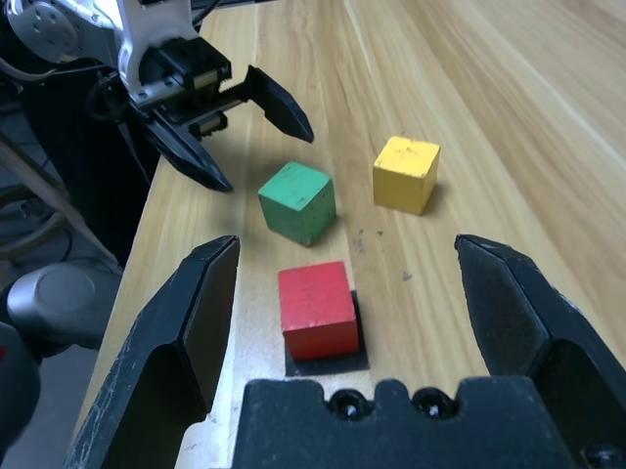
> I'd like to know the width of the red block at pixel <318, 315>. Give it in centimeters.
4 centimetres
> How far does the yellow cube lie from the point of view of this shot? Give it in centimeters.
27 centimetres
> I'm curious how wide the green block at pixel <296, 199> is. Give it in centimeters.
6 centimetres
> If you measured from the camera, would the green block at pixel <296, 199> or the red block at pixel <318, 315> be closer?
the red block
